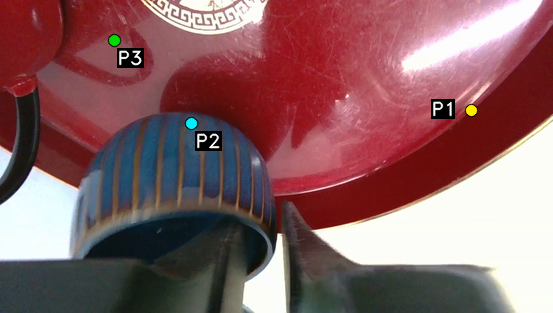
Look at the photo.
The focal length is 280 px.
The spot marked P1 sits one hundred twenty-nine millimetres from the camera.
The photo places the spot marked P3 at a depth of one hundred thirty-one millimetres.
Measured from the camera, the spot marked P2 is one hundred seventeen millimetres away.
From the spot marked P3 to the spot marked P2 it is sixty millimetres.
